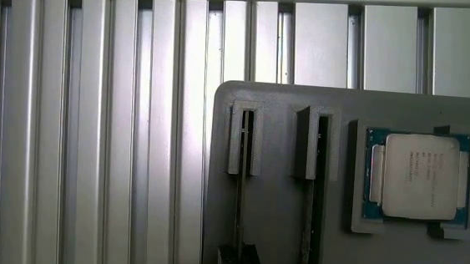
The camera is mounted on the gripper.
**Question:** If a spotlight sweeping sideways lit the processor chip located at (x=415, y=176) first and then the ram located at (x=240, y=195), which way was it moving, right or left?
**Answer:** left

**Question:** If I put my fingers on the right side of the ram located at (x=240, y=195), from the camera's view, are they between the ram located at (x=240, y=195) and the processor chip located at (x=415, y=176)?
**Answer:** yes

